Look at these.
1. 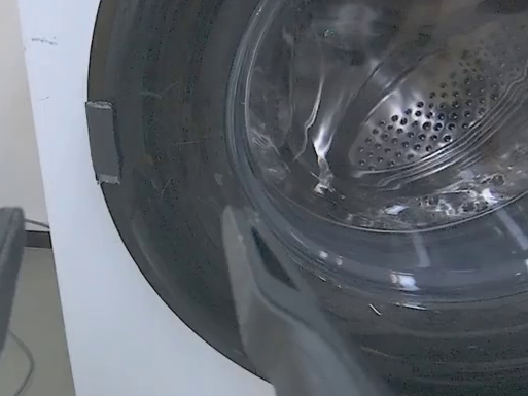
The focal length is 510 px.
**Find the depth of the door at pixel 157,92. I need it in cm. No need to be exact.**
Estimated at 35 cm.

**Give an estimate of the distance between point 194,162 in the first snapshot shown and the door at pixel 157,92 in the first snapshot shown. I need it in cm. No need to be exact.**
About 6 cm.

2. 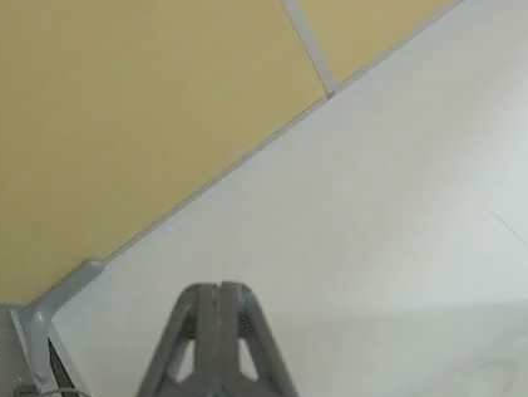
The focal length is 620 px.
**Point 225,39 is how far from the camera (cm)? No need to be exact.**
Maybe 81 cm.

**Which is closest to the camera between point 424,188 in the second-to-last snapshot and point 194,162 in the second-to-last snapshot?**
Point 194,162 in the second-to-last snapshot is the nearer one.

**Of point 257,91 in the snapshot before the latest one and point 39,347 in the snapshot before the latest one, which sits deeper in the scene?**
Point 39,347 in the snapshot before the latest one sits farther back.

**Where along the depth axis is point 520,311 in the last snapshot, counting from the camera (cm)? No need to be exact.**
About 96 cm from the camera.

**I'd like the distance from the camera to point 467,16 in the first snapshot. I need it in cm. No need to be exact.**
It's 39 cm away.

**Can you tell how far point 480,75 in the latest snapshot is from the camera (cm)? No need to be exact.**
Estimated at 106 cm.

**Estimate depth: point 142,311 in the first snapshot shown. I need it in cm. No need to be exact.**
It's roughly 46 cm from the lens.

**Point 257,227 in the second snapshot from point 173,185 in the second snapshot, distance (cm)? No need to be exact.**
Roughly 20 cm in a straight line.

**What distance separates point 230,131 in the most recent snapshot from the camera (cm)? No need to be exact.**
98 cm or so.

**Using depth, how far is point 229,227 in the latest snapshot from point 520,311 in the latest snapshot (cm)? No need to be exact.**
52 cm or so.

